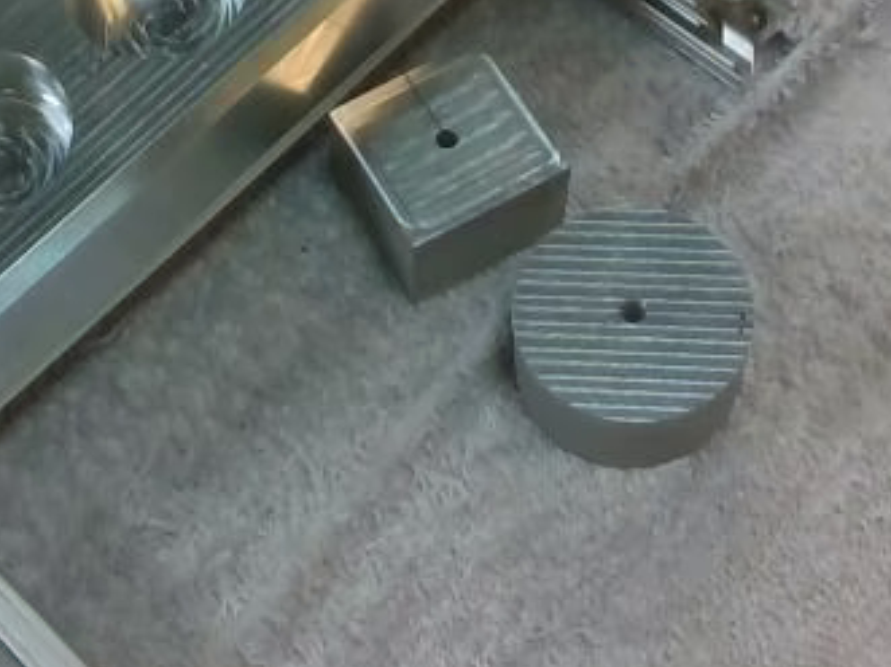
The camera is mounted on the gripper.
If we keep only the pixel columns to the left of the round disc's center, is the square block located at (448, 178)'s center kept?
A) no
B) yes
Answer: B) yes
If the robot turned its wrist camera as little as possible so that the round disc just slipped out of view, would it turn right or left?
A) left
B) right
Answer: A) left
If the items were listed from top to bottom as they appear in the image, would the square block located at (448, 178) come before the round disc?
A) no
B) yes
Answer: B) yes
